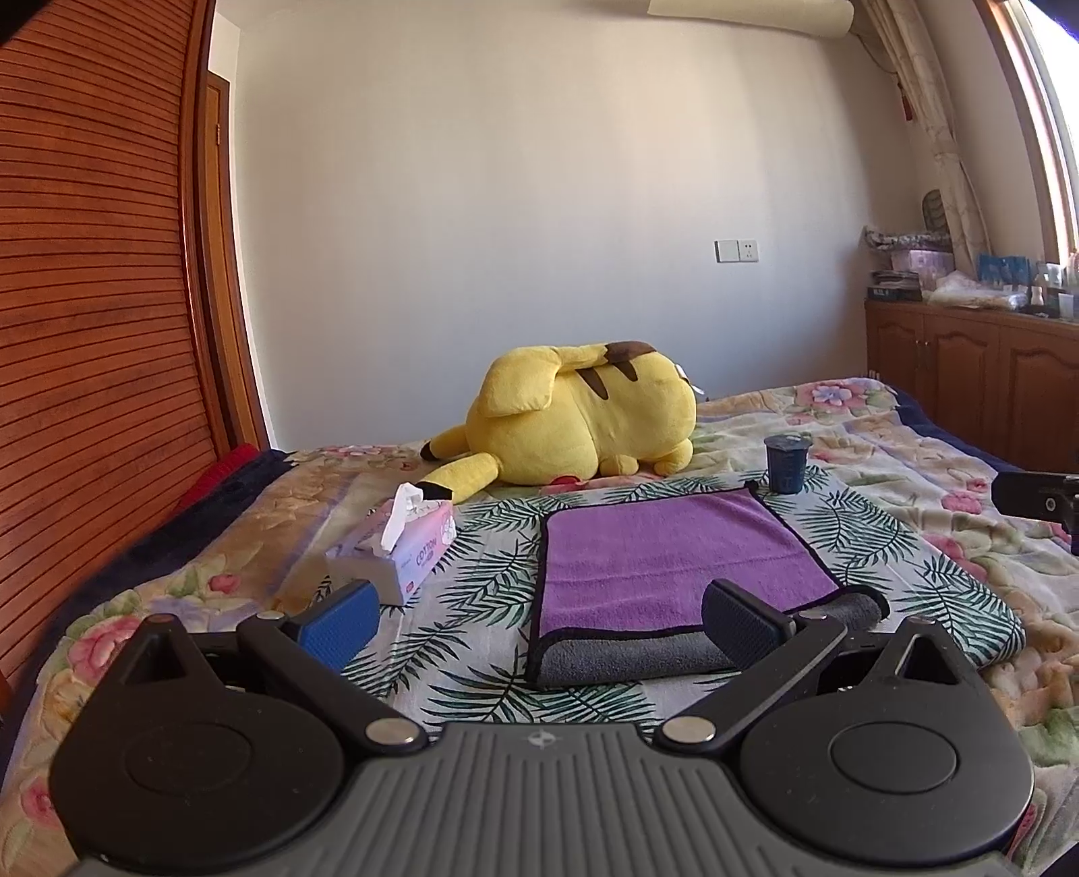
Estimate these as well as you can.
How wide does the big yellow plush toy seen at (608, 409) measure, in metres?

Around 0.208 metres

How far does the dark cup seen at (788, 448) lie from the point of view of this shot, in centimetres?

Around 58.7 centimetres

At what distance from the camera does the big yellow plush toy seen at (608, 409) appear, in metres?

Around 0.783 metres

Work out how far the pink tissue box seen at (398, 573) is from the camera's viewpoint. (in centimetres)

Around 45.2 centimetres

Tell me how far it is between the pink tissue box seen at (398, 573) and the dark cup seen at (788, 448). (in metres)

Around 0.483 metres

